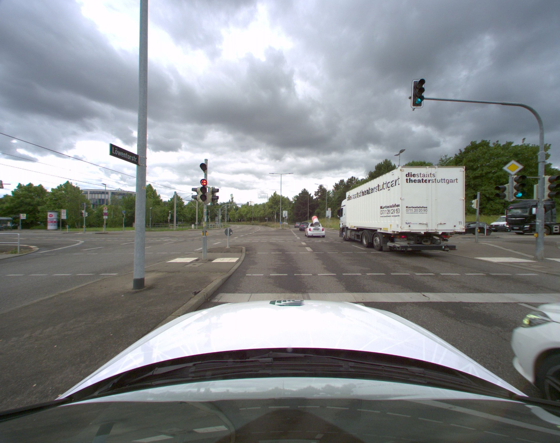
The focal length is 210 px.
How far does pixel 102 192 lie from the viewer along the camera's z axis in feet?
229

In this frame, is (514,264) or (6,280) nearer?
(6,280)

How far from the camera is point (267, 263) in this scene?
25.1 ft

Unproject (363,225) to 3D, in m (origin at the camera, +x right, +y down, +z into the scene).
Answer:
(4.68, 0.28, 12.31)

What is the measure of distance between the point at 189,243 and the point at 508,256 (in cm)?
1702

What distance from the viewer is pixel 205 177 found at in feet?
26.6

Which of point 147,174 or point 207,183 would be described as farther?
point 207,183

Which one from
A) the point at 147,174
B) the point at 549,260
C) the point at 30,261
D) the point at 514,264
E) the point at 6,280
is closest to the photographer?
the point at 147,174

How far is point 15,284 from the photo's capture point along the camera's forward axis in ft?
17.4

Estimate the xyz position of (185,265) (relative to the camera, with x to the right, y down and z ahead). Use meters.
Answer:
(-3.33, 1.53, 7.09)

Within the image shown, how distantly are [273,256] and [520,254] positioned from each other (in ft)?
34.1

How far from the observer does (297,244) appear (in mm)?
13717

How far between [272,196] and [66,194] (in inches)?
2072

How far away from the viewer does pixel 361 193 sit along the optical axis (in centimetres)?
1266

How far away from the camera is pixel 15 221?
5061 centimetres

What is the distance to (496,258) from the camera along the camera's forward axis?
8.12 meters

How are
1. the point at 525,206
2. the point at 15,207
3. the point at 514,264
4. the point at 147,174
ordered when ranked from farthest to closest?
the point at 15,207, the point at 525,206, the point at 514,264, the point at 147,174

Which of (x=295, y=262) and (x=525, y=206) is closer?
(x=295, y=262)

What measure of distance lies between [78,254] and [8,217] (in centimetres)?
6852

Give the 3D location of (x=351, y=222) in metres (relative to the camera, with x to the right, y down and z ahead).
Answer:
(4.69, 0.18, 14.62)

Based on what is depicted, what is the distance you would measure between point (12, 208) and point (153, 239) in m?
62.6

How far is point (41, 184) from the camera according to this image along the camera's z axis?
56.4 metres

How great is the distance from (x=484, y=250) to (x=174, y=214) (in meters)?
73.7
